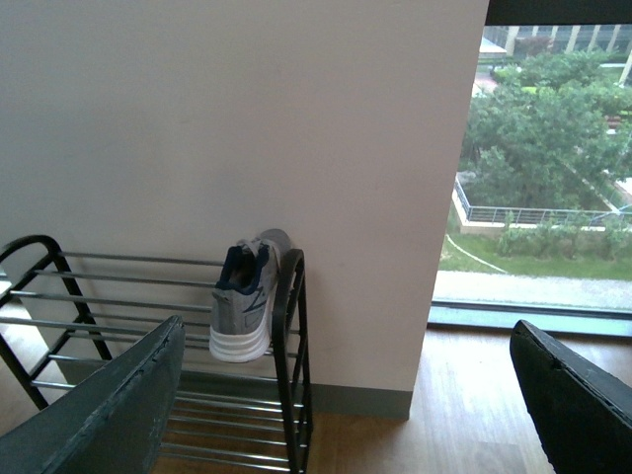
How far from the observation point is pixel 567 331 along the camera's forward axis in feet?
3.979

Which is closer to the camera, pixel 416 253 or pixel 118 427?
pixel 118 427

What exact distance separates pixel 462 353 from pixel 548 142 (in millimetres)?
623

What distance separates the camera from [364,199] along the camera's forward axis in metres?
0.646

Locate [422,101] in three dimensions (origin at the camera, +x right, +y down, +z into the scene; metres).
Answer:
(0.151, -0.200, 0.557)

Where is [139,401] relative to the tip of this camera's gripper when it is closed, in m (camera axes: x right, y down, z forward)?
(-0.043, 0.009, -0.023)

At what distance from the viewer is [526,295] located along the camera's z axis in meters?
1.222

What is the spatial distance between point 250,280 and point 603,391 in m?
0.492

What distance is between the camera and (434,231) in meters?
0.669

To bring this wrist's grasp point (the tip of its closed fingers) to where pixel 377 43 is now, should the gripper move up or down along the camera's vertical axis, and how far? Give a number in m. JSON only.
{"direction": "up", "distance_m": 0.287}

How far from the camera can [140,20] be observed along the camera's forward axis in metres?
0.535

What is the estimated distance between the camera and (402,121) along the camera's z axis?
1.886 feet

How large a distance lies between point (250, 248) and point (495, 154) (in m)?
0.688

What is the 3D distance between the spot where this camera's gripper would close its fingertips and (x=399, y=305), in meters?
0.698

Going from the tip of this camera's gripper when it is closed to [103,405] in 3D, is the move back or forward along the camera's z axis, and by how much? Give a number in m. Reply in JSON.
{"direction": "back", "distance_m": 0.033}

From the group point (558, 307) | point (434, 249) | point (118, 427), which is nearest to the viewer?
point (118, 427)

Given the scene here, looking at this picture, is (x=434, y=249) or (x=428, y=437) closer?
(x=434, y=249)

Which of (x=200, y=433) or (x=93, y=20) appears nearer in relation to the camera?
(x=93, y=20)

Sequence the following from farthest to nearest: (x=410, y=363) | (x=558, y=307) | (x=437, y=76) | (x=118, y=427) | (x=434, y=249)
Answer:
(x=558, y=307) → (x=410, y=363) → (x=434, y=249) → (x=437, y=76) → (x=118, y=427)

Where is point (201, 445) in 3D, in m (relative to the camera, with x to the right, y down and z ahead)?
(-0.272, 0.485, 0.928)

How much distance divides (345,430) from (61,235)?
76.4cm

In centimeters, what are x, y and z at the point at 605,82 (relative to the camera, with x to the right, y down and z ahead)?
(62.2, -34.3, 83.7)

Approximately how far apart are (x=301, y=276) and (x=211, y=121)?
0.286m

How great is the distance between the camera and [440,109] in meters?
0.561

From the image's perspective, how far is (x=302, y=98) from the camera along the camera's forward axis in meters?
0.570

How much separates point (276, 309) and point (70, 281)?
523 millimetres

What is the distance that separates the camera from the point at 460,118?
22.26 inches
